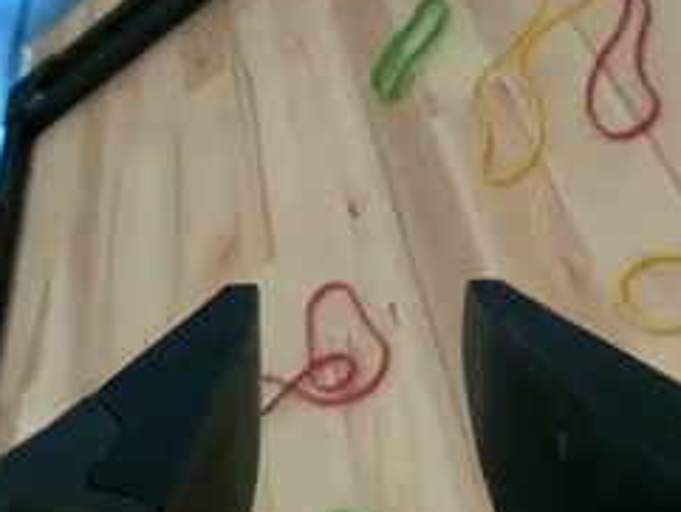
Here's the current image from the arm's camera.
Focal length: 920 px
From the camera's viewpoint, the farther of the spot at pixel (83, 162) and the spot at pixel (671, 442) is the spot at pixel (83, 162).
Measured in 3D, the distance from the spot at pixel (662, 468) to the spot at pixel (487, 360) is 32 mm.
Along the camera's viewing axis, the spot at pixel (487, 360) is 97 mm out.
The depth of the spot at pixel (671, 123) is 400 mm.
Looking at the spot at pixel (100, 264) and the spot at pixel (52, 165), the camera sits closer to the spot at pixel (100, 264).
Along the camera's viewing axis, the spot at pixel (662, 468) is 67 mm out.
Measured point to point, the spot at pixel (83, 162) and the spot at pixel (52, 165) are 56 mm apart.
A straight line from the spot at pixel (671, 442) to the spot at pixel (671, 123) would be 357 mm long.
